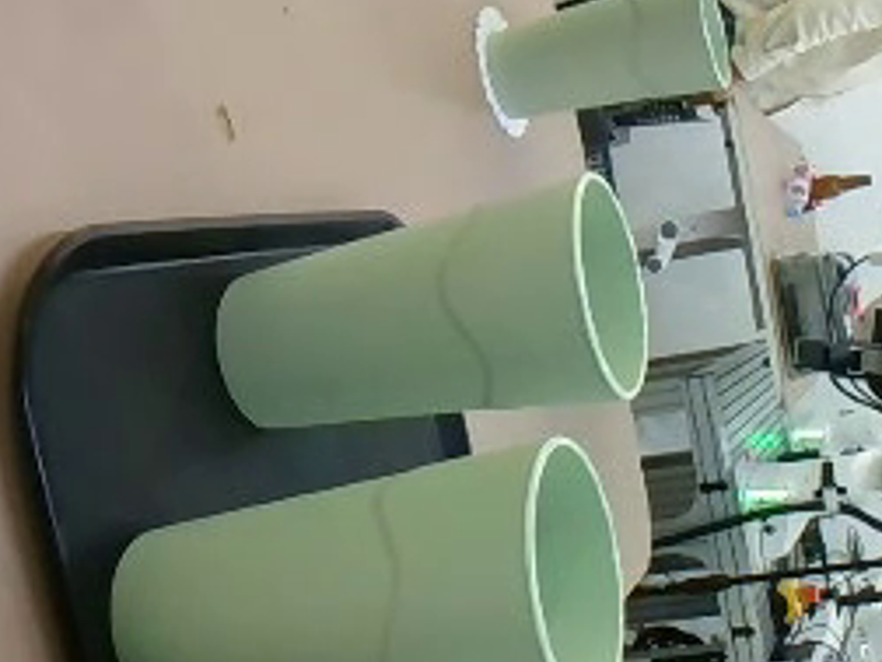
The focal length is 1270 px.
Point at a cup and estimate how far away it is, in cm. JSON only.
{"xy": [453, 590], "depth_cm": 35.1}
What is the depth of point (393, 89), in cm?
68.4
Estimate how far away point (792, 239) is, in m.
2.504
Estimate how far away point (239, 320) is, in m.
0.468
